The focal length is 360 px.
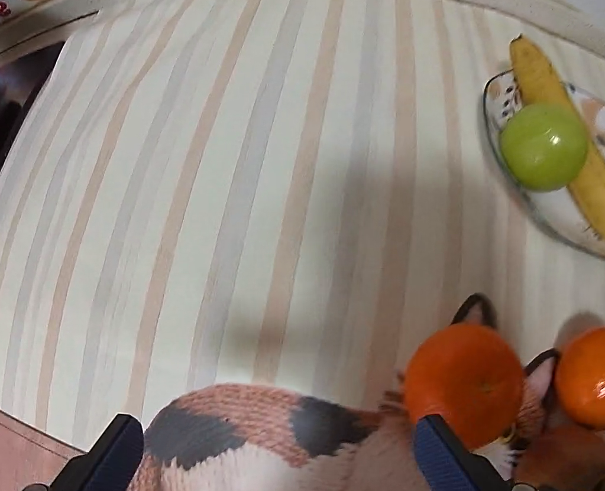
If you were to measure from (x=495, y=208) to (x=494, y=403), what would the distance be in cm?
13.4

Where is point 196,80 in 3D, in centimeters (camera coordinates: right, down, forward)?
(-8.4, -14.2, 27.3)

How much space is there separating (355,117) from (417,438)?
0.21m

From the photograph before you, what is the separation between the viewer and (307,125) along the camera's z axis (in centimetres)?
24.9

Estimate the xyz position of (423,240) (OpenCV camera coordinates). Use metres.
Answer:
(0.075, -0.005, 0.216)

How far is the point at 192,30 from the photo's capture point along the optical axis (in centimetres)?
29.9

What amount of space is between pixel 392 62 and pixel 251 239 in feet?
0.62

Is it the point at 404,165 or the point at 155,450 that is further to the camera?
the point at 404,165

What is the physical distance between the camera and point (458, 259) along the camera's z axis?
0.21 metres

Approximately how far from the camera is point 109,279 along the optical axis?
0.726ft

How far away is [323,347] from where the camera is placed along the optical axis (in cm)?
19.9

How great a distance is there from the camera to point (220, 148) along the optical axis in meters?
0.25

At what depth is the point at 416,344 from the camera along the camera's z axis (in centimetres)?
19.6

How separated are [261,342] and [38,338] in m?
0.17

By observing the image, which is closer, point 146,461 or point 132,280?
point 146,461

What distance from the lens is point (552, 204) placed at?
0.694 ft

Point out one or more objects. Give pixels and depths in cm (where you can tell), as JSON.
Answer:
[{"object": "glass plate", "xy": [492, 109]}, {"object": "green apple", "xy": [542, 148], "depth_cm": 17.4}]
